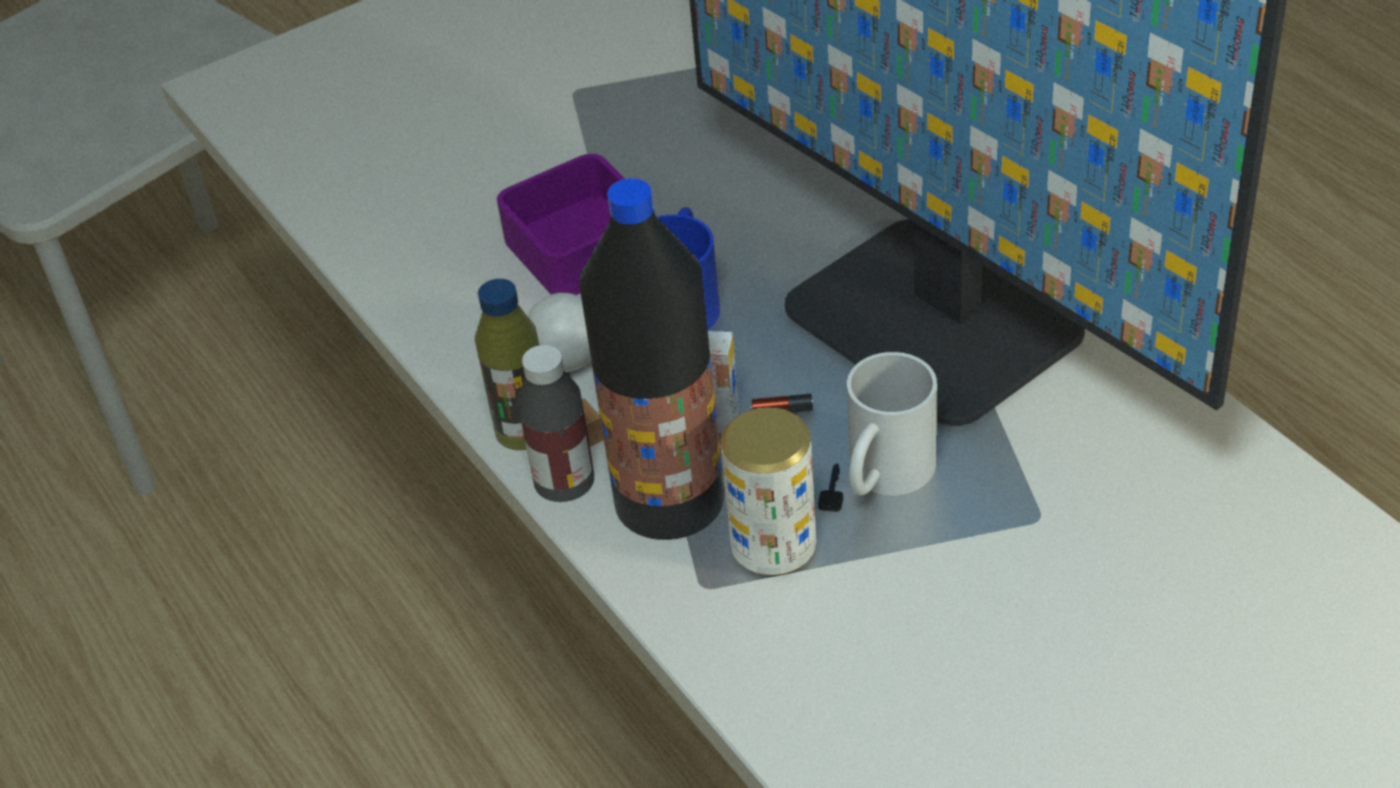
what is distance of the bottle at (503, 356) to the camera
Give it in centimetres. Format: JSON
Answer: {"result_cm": 153}
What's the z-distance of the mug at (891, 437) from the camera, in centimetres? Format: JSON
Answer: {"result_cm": 149}
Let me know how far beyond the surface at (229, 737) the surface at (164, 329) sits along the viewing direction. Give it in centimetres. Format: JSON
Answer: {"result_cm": 52}
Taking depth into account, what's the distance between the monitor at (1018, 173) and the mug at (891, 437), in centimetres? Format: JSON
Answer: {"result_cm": 22}
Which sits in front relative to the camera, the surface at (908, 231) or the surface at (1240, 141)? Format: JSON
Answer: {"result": "surface at (1240, 141)"}
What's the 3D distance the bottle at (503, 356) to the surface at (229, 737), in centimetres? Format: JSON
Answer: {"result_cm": 95}
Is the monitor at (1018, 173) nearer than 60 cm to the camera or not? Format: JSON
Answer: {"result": false}
